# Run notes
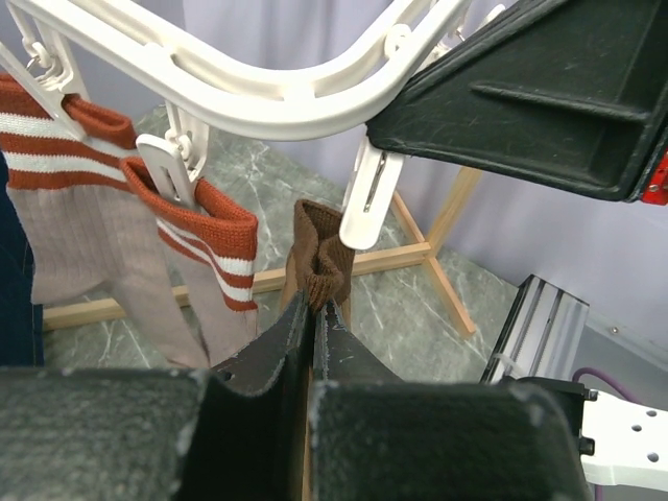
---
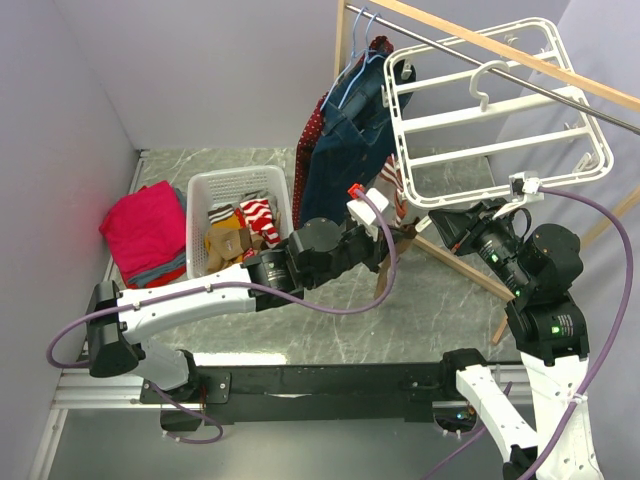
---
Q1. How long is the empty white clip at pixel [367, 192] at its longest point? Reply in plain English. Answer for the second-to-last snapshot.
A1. The overall length of the empty white clip at pixel [367, 192] works out to 3.7 centimeters.

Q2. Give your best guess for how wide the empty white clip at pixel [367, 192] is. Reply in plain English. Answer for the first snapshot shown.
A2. The real width of the empty white clip at pixel [367, 192] is roughly 1.5 centimeters.

